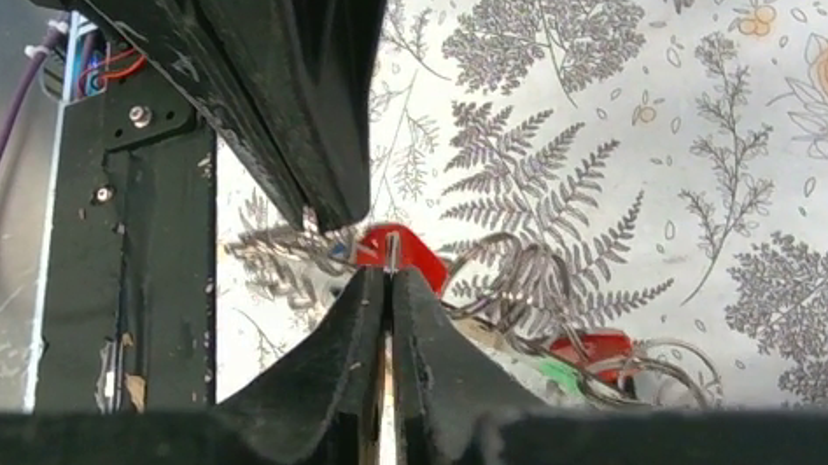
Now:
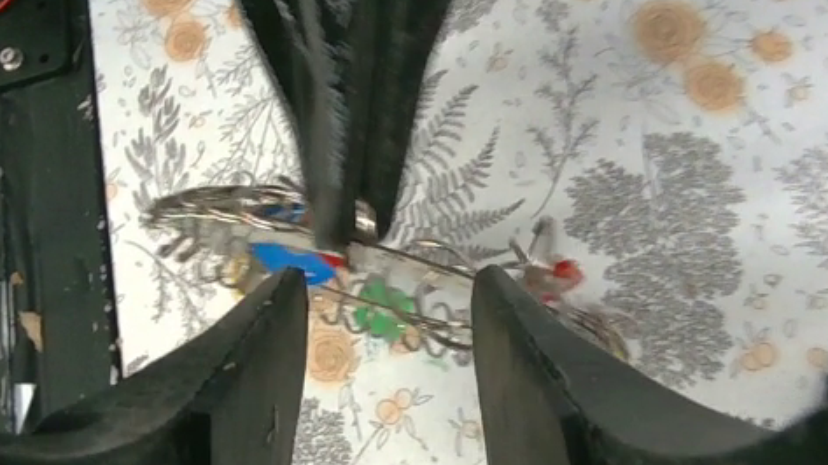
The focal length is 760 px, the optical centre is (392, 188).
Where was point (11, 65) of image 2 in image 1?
[141, 123]
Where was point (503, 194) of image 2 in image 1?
[647, 273]
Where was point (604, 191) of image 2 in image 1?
[780, 273]
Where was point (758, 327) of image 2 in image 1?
out of view
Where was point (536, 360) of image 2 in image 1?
on the gripper
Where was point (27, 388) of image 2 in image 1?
hidden
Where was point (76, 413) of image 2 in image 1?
on the gripper
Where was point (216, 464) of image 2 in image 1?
on the gripper
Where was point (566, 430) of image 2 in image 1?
on the gripper
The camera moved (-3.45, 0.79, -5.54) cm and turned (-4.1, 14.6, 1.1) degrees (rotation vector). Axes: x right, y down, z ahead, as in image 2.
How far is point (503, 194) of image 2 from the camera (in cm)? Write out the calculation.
Match in image 1: (647, 273)
Lens distortion: small
Corrected for the turn = (647, 273) rotated by (4.1, -14.6, -1.1) degrees = (445, 212)
Parallax in x = 445 - 503 = -58 px
Pixels from centre = 445 - 392 = 53 px
Depth = (focal length × move right - pixels from centre × move ahead) / parallax = (760 × (-3.45) - 53 × (-5.54)) / (-58) = (-2622 - (-293.62)) / (-58) = -2328.38 / (-58) = 40.1 cm
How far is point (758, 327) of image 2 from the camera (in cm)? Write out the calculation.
Match in image 1: out of view, so can't triangulate
Estimated depth ≈ 36.7 cm
